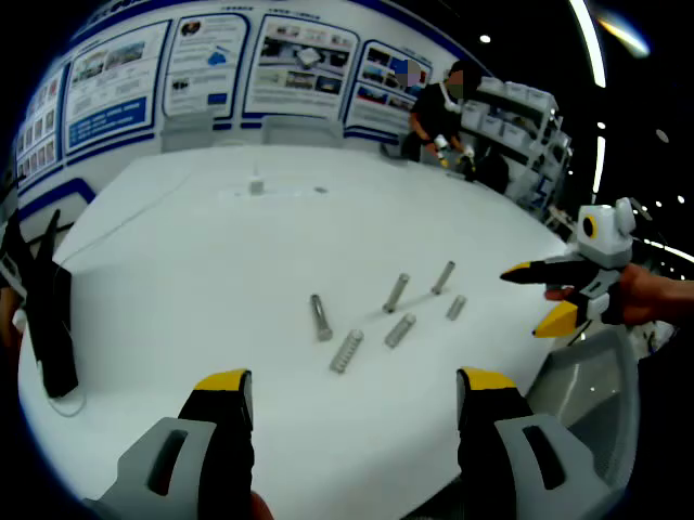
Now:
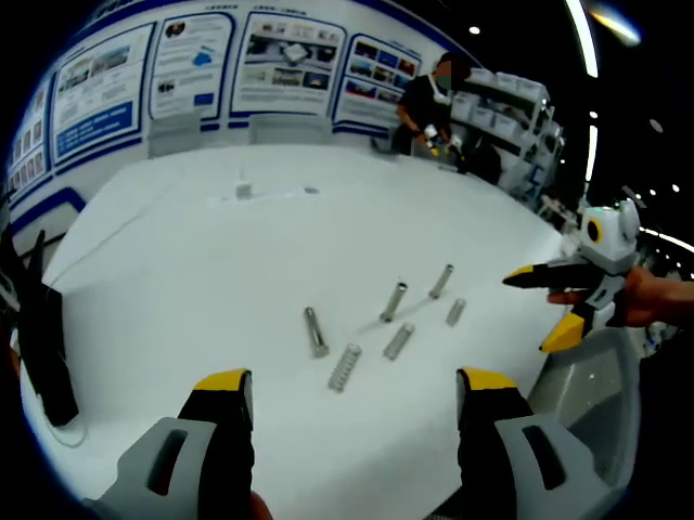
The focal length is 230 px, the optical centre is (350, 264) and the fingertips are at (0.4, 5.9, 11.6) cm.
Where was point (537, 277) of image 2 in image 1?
[534, 273]
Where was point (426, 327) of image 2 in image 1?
[427, 320]
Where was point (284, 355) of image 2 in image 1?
[289, 338]
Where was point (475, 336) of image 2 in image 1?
[475, 332]
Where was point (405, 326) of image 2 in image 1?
[406, 317]
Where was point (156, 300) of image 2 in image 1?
[166, 284]
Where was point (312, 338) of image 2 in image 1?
[317, 323]
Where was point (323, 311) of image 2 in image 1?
[328, 298]
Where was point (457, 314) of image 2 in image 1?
[457, 310]
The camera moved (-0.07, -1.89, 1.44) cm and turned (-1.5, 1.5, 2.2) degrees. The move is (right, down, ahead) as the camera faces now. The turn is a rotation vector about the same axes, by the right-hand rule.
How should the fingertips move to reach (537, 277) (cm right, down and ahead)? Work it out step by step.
In image 1: (534, 273)
Lens distortion: too large to triangulate
Depth by eye ≈ 22.5 cm
Right of the camera ≈ 24.1 cm
Down from the camera ≈ 1.7 cm
From the fingertips = (right, down, depth) − fingertips = (24.1, 1.7, 22.5) − (0.4, 5.9, 11.6) = (23.7, -4.2, 10.9) cm
Between the fingers? no
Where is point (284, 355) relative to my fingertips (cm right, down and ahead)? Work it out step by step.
In image 1: (289, 338)
Lens distortion: too large to triangulate
Depth by eye ≈ 21.5 cm
Right of the camera ≈ -6.7 cm
Down from the camera ≈ 9.3 cm
From the fingertips = (right, down, depth) − fingertips = (-6.7, 9.3, 21.5) − (0.4, 5.9, 11.6) = (-7.1, 3.4, 9.9) cm
Between the fingers? no
